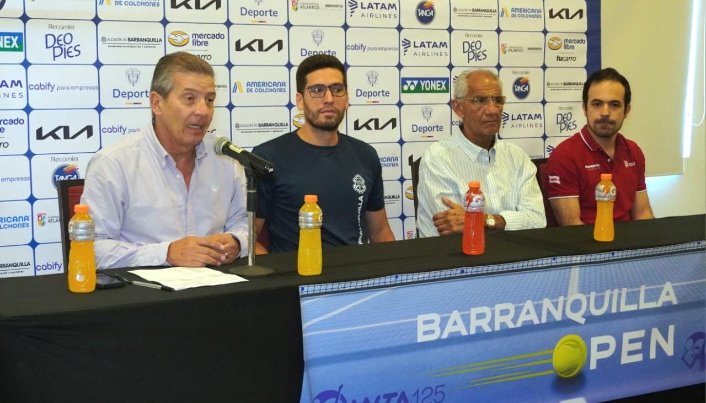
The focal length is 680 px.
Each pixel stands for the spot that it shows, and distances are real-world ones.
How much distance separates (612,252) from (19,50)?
291 centimetres

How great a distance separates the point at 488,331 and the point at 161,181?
1.24 m

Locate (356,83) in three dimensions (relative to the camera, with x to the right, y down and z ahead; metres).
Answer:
(0.02, -0.70, 4.01)

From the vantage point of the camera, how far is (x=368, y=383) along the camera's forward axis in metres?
1.92

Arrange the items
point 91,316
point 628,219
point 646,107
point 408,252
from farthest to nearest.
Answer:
point 646,107, point 628,219, point 408,252, point 91,316

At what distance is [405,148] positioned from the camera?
413cm

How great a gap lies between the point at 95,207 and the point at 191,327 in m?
0.78

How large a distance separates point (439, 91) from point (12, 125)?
2.38 m

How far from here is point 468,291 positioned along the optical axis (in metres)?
2.05

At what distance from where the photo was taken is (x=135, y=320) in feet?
5.38

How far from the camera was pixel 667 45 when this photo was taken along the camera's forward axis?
4.73 meters

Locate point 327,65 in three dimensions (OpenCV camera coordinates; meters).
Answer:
(-0.11, -0.58, 2.91)

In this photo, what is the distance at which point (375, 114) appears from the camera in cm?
406

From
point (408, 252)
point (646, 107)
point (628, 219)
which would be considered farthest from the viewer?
point (646, 107)

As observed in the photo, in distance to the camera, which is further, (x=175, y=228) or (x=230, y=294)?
(x=175, y=228)

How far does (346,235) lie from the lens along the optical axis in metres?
2.91

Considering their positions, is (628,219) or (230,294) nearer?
(230,294)

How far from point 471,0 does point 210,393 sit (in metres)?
3.22

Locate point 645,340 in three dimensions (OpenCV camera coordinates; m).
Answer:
(1.00, 0.47, 2.32)

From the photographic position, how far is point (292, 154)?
289cm

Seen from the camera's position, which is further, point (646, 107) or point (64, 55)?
point (646, 107)

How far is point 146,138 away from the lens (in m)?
2.45

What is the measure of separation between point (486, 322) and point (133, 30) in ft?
8.19
